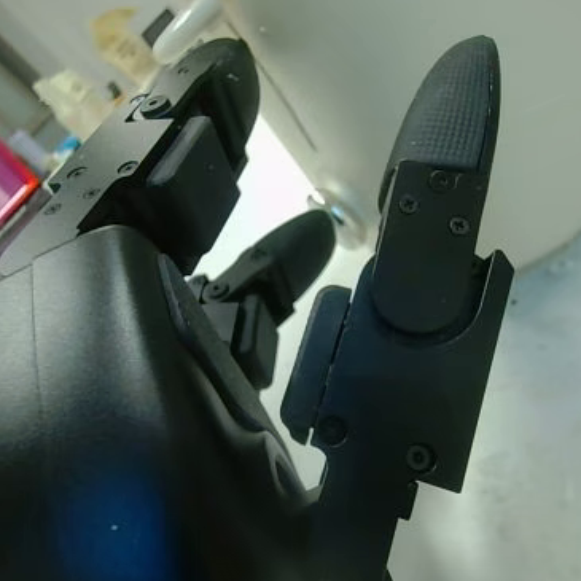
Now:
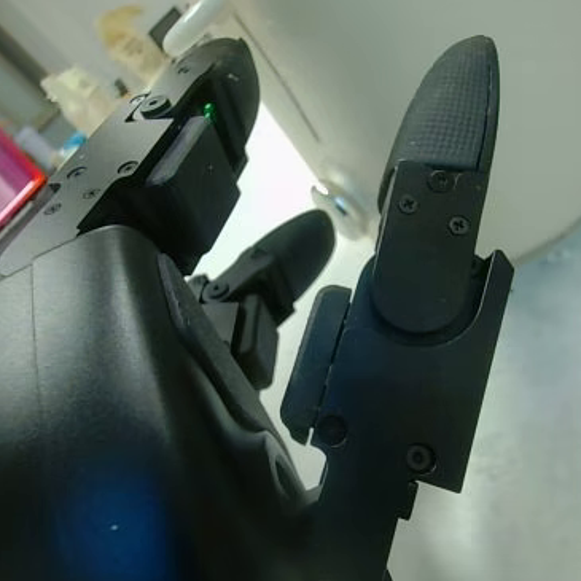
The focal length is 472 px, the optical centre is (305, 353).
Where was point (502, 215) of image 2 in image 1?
[503, 222]
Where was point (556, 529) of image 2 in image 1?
[564, 555]
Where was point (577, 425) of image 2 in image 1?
out of view
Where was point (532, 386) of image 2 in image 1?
[536, 402]
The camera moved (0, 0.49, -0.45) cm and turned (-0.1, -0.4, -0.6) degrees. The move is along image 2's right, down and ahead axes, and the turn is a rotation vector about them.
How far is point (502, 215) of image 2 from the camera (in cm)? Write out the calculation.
In image 1: (503, 222)
Lens distortion: small
With the camera's turn undone = (503, 222) rotated by (0.1, 0.4, 0.6) degrees = (508, 223)
Disparity in y = 223 - 215 = 8 px, too small to triangulate
Depth ≈ 14.8 cm
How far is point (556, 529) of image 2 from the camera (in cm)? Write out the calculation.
In image 1: (564, 555)
Lens distortion: small
With the camera's turn undone = (564, 555) rotated by (0.1, 0.4, 0.6) degrees = (566, 558)
Disparity in y = 558 - 529 = 29 px
Pixels from centre = 558 - 353 = 205 px
Depth = (focal length · move down - pixels from centre · move ahead) / disparity = (472 · 0.49 - 205 · (-0.45)) / 29 = (231.28 - (-92.25)) / 29 = 323.53 / 29 = 11.2 cm
